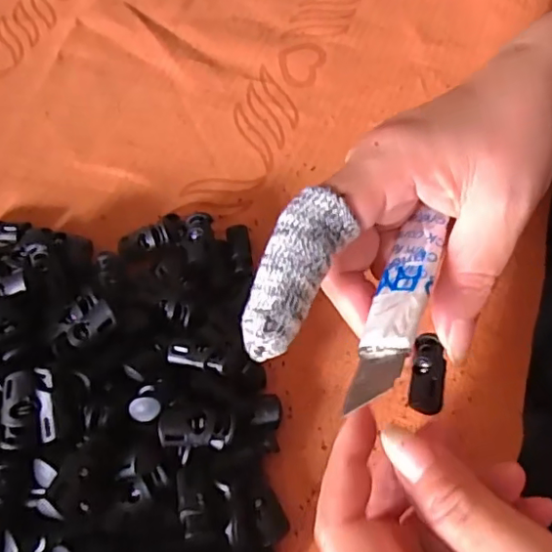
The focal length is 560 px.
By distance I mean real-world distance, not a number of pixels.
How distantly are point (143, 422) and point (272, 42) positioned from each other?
241 millimetres

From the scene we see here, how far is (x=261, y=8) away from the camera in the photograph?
1.187 ft

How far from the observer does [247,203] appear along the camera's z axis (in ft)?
0.96

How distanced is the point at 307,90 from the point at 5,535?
250 mm

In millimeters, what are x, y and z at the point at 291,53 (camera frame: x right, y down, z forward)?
(11, -140, 339)

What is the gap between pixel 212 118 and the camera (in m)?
0.32

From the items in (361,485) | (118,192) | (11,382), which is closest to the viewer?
(361,485)

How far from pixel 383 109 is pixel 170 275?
6.02 inches

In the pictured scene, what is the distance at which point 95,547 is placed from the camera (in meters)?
0.21

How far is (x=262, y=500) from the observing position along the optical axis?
22.2 centimetres

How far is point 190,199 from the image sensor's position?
0.30 metres

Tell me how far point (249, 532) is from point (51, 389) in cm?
8.8

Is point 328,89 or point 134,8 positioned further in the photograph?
point 134,8

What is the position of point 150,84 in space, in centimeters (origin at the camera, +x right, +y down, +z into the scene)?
(-7.3, -11.7, 34.1)

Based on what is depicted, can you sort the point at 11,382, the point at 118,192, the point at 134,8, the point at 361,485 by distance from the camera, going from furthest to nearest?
the point at 134,8 → the point at 118,192 → the point at 11,382 → the point at 361,485

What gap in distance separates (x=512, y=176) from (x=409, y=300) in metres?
0.06

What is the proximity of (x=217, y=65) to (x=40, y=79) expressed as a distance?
106mm

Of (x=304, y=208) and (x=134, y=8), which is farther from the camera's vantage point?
(x=134, y=8)

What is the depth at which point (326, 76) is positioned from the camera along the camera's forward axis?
1.075ft

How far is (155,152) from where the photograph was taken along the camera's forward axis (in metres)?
0.31

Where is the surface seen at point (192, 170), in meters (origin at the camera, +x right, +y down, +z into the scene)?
(-0.042, -0.059, 0.306)

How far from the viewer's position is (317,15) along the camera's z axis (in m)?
0.35

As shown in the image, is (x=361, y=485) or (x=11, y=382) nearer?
(x=361, y=485)
